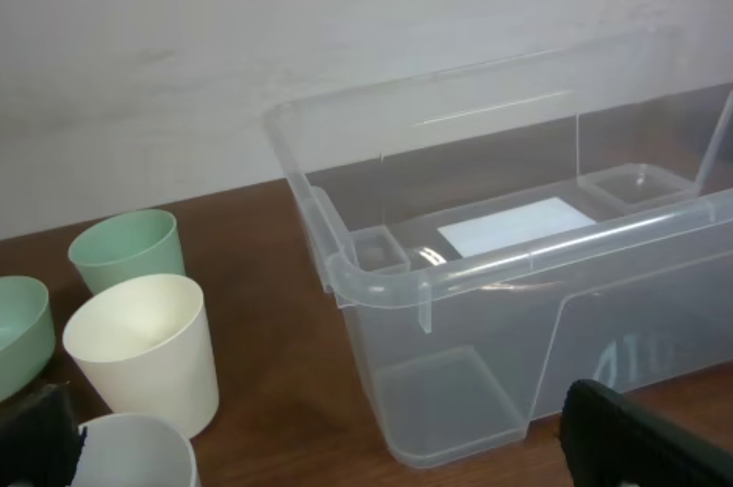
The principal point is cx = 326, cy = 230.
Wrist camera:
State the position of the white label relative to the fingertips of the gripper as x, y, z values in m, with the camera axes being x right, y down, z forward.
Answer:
(0.199, -0.044, 0.360)
